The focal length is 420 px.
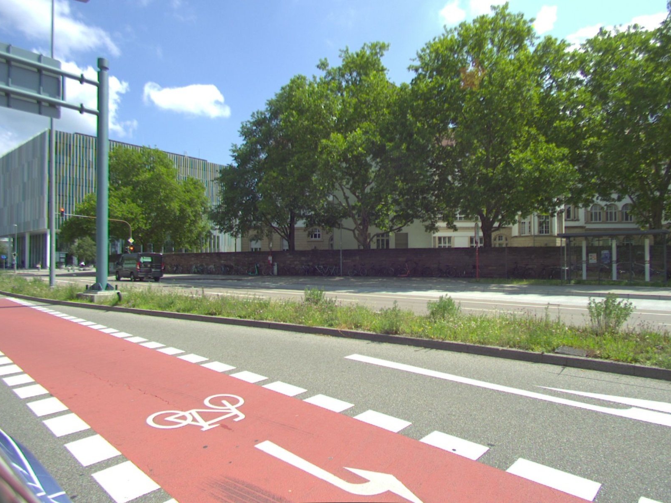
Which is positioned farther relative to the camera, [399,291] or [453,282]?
[453,282]

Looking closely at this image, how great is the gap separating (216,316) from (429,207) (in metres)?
28.1

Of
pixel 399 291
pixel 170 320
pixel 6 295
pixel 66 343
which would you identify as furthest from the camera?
pixel 399 291

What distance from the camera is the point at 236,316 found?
9166 mm

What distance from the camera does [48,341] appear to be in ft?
24.8

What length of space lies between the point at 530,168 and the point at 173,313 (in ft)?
62.7

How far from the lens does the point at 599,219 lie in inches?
2475

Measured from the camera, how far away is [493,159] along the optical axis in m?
31.1

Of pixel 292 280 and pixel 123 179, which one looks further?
pixel 123 179

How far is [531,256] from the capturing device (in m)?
28.5

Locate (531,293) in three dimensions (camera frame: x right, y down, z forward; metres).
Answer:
(8.85, 1.85, 18.43)

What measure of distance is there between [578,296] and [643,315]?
39.2 feet

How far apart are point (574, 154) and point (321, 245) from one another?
124ft

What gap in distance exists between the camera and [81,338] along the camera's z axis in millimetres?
7928

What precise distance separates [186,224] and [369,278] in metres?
32.4

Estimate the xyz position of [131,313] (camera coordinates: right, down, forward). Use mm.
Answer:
(-5189, 1542, 10927)

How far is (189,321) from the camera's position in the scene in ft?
31.5

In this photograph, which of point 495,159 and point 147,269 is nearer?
point 495,159

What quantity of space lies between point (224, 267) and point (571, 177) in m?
31.4

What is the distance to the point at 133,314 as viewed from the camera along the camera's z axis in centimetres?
1086

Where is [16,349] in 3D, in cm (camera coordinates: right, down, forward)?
(-515, 155, 703)

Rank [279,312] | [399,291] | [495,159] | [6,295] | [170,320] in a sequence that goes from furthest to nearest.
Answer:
[495,159] > [399,291] > [6,295] > [170,320] > [279,312]

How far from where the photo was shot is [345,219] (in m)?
39.9
